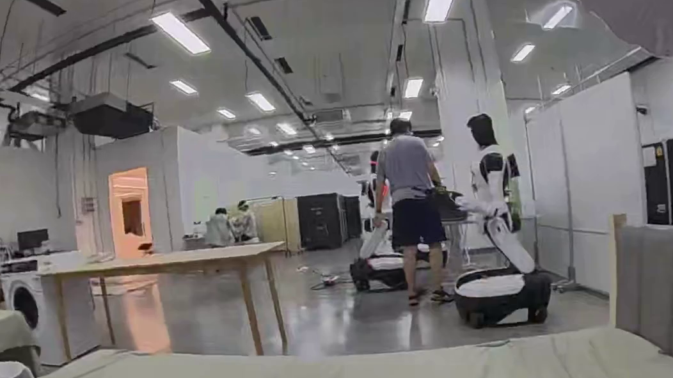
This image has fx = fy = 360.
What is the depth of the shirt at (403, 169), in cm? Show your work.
Actual size ~ 56.5 cm
Opposite edges: (397, 136), (409, 198)
Size in pixels = sqrt((409 - 397)**2 + (198 - 136)**2) = 63 px
Depth = focal length * actual size / size in pixels = 360 * 56.5 / 63 = 322.9 cm
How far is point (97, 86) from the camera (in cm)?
603.6
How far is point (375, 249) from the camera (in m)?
4.04
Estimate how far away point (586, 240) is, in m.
2.82
